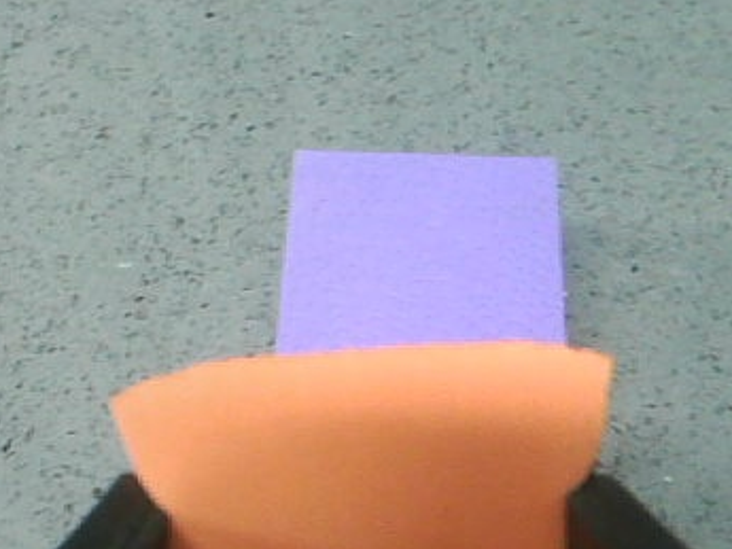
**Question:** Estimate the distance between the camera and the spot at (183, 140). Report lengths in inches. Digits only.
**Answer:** 12.6

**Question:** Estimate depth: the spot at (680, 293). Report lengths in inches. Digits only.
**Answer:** 11.4

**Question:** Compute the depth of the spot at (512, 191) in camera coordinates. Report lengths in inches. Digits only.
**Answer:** 9.2

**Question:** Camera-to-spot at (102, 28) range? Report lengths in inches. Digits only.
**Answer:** 13.5

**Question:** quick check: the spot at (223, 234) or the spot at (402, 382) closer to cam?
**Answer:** spot at (402, 382)

